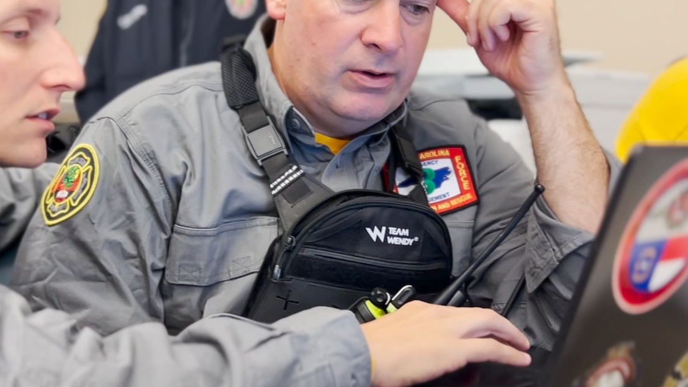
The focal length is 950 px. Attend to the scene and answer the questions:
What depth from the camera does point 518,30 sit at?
1359 mm

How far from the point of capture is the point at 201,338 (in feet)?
2.59

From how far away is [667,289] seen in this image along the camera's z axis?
0.65 meters

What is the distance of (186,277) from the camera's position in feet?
3.96

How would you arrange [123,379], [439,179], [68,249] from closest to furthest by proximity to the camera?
[123,379] < [68,249] < [439,179]

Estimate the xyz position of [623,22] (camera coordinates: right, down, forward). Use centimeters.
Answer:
(74, -45, 258)

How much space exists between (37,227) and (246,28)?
1.39m

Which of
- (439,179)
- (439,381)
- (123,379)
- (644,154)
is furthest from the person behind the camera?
(439,179)

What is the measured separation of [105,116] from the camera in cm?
125

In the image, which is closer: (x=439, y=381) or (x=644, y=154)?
(x=644, y=154)

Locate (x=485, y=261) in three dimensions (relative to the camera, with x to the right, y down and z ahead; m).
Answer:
(0.20, 0.10, 1.36)

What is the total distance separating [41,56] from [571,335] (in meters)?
0.66

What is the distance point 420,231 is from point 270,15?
17.5 inches

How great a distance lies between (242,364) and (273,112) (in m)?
0.61

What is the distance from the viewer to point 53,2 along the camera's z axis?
3.39ft

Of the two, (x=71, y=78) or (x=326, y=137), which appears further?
(x=326, y=137)

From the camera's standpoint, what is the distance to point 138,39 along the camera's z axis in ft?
8.34

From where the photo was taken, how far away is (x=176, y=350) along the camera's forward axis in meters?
0.76

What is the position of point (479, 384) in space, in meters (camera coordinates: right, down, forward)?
(0.13, 0.18, 0.93)

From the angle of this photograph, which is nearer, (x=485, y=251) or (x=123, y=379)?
(x=123, y=379)

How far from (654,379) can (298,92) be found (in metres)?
0.77

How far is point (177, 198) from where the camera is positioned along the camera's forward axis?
122 cm

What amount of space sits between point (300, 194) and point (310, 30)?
0.84 feet
